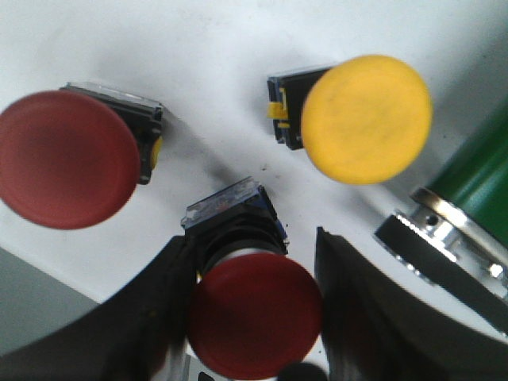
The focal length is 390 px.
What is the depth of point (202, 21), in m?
0.168
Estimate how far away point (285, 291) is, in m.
0.104
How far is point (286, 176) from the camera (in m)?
0.192
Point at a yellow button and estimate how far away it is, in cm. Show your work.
Location: (367, 111)
Edge pixels: (302, 119), (431, 119)
Apparent size = 431 − 302 = 129 px
Physical size ≈ 3.7 cm
Depth = focal length × physical size / apparent size = 390 × 3.7 / 129 = 11.2 cm
